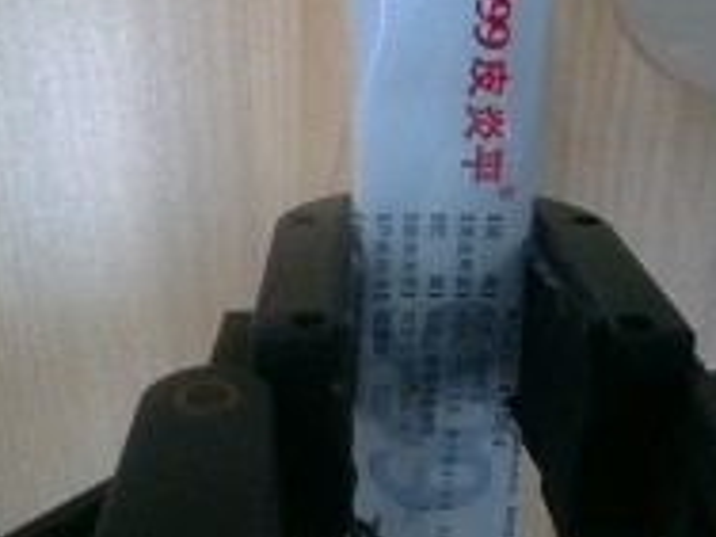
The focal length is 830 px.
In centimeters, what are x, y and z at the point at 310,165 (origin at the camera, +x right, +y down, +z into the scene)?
(-1.1, -2.3, 18.6)

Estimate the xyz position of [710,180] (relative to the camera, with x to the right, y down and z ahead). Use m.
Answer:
(0.082, -0.020, 0.191)

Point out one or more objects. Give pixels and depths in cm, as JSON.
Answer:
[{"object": "white ointment tube", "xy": [443, 158], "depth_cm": 9.0}]

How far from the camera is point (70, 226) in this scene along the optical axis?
0.616 ft

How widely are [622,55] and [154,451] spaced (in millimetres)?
150

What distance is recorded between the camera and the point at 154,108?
0.180 metres

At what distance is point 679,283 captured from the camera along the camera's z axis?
7.83 inches

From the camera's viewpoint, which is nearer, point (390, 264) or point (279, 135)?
point (390, 264)

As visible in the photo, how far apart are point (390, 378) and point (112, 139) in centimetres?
11.1

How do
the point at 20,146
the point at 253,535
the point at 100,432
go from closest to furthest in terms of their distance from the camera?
the point at 253,535 → the point at 20,146 → the point at 100,432

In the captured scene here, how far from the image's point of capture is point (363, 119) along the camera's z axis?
90 millimetres

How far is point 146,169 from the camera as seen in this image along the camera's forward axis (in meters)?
0.184

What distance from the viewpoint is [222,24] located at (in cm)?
17.5

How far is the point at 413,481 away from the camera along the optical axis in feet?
0.327

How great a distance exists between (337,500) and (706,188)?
144 millimetres

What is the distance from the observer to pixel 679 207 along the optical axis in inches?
7.59

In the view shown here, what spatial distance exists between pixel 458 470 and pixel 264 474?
0.041m

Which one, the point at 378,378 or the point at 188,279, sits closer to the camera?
the point at 378,378
